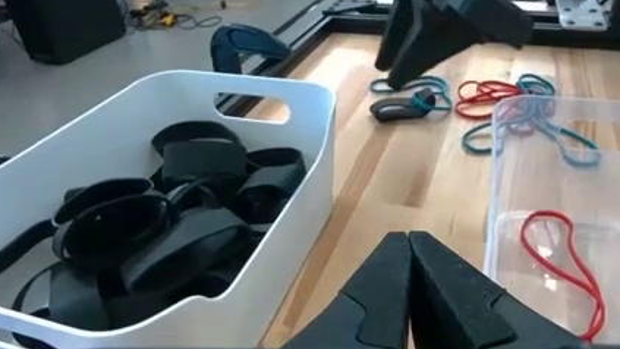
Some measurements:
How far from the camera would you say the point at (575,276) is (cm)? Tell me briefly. In camera coordinates, the point at (575,276) has a depth of 24.7 cm.
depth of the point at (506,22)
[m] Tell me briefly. From the viewpoint of this photo, the point at (506,22) is 0.266 m away.
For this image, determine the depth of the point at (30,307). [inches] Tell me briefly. Looking through the camera, the point at (30,307) is about 9.3 in away.
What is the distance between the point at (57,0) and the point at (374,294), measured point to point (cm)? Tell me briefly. The distance of the point at (57,0) from the point at (374,294) is about 353.9 cm.
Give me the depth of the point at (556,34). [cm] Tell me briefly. The point at (556,34) has a depth from the camera of 51.5 cm.
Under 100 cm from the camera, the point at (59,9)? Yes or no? No.
